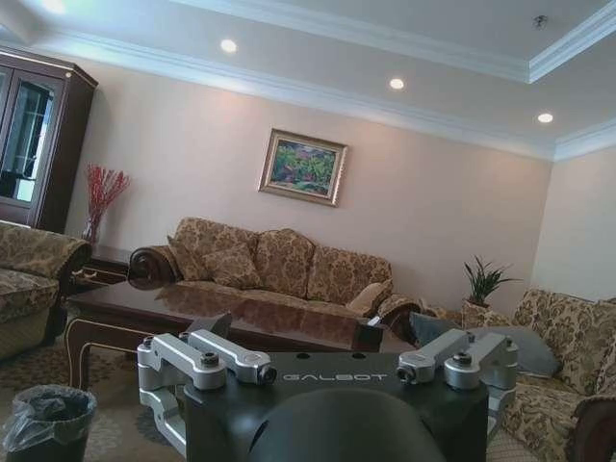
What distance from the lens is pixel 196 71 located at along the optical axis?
12.398 ft

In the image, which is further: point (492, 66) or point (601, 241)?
point (601, 241)

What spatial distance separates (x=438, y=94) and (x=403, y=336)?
2214 millimetres

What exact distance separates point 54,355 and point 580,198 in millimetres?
4429

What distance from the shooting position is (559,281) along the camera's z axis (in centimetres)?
358.2

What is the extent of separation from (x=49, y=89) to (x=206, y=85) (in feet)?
4.525

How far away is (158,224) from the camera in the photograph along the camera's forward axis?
3.751m

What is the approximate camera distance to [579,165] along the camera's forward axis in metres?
3.633

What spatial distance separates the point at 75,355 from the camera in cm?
167.4

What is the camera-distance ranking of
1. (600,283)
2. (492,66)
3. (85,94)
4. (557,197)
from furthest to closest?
(557,197) → (85,94) → (600,283) → (492,66)

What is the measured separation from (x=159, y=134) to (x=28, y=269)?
6.579 feet

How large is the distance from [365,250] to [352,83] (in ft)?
5.415

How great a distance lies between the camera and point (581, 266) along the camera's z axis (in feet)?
11.027

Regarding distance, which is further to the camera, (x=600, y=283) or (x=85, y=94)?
(x=85, y=94)

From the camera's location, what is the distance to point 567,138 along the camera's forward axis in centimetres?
379.1

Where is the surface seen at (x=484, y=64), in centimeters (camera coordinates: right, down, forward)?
(140.4, -132.0, 291.2)

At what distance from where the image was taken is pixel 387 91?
365.0 cm

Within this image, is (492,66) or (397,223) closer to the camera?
(492,66)

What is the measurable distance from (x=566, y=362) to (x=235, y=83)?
358.2 centimetres

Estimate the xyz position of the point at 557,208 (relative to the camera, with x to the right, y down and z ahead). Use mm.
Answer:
(2583, -261, 3810)

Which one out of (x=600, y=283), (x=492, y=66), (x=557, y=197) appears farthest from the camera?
(x=557, y=197)

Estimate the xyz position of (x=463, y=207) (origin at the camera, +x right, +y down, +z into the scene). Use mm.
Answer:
(1661, -278, 3928)

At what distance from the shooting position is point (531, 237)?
156.38 inches
